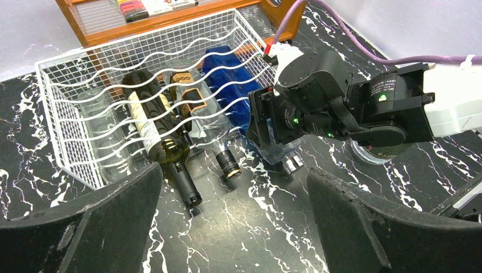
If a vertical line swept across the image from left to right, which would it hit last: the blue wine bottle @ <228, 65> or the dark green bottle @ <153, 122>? the blue wine bottle
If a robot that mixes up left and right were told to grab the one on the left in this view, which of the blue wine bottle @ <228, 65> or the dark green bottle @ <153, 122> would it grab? the blue wine bottle
